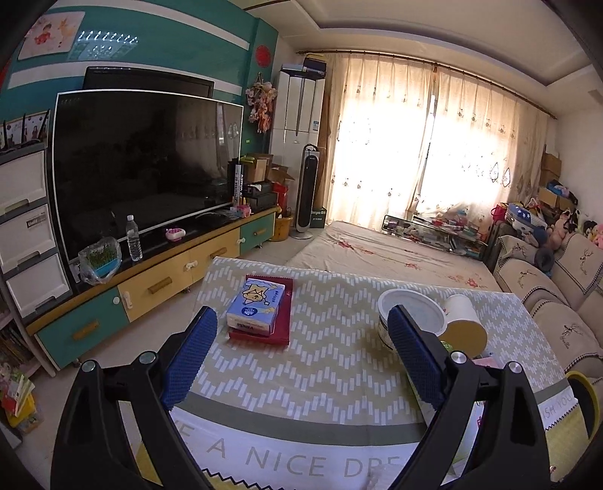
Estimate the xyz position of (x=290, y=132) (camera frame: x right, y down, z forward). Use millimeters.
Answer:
(-90, -1218, 2219)

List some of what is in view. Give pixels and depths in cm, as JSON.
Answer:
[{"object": "red tray", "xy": [279, 328], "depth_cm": 26.8}]

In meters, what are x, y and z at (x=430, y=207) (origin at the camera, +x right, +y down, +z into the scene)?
(1.544, -0.489, 2.403)

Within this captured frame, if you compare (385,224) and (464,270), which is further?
(385,224)

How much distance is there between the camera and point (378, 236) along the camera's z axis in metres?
2.263

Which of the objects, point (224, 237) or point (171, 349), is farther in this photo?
point (224, 237)

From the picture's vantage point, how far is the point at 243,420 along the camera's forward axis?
0.519ft

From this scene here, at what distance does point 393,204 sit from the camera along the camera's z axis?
256.5 centimetres

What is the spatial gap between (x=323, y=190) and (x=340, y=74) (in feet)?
5.001

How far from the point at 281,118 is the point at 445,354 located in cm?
249.9

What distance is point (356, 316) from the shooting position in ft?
1.003

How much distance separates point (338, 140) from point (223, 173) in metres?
1.521

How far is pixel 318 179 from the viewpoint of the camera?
255.6 cm

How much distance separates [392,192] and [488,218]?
4.269 ft

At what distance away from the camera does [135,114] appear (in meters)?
0.873

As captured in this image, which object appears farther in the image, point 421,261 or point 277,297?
point 421,261

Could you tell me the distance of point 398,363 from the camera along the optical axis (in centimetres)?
23.4

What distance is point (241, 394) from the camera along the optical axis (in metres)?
0.184
